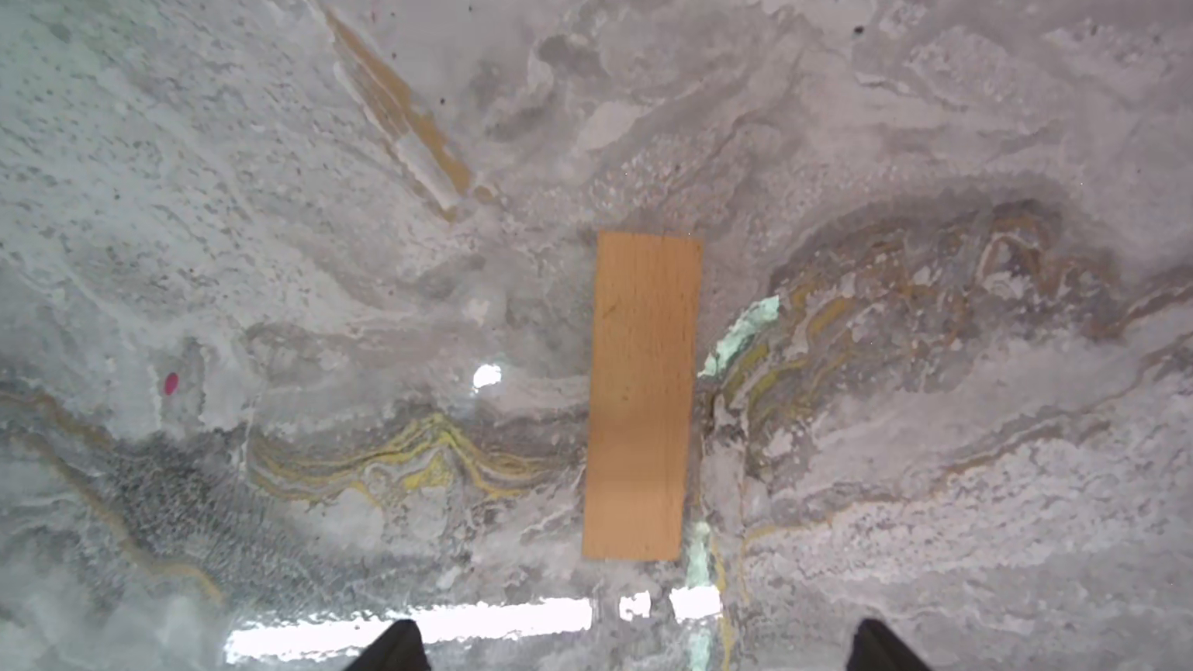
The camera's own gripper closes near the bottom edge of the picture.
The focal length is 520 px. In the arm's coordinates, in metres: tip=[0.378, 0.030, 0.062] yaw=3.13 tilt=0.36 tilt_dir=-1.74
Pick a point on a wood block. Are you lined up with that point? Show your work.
Wood block: at (648, 283)
Going straight down, the gripper lands at: (624, 557)
Offset right in the picture ≈ 0.005 m
Offset up in the picture ≈ 0.062 m
Picture right, in the arm's axes = (cos(yaw), sin(yaw)) = (cos(3.13), sin(3.13)) = (-1.000, 0.012)
Picture up, in the arm's axes = (-sin(yaw), cos(yaw)) = (-0.012, -1.000)
Move = offset right × picture right + offset up × picture up = 0.005 × (-1.000, 0.012) + 0.062 × (-0.012, -1.000) = (-0.006, -0.062) m
Goal = tip + move = (0.378, 0.030) + (-0.006, -0.062) = (0.372, -0.032) m
Length of the move = √((-0.006)² + (-0.062)²) = 0.062 m
Lined up (within 0.02 m)? 0.062 ≥ 0.02, so no
